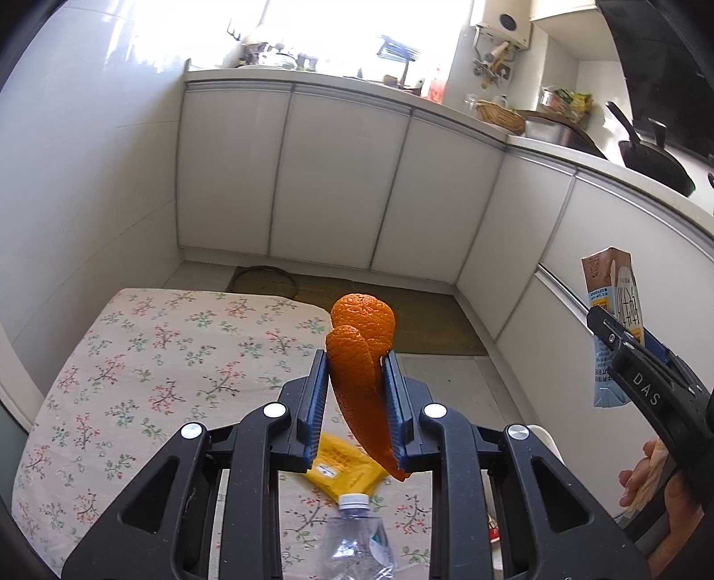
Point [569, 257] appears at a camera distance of fifty-eight centimetres.
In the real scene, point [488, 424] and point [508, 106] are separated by one hundred fifty-six centimetres, point to point.
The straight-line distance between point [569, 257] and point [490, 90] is one hundred twenty centimetres.
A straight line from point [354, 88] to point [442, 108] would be thirty centimetres long.
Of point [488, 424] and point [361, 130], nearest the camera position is point [488, 424].
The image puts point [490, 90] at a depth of one hundred twelve centimetres.
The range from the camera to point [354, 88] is seventy centimetres.
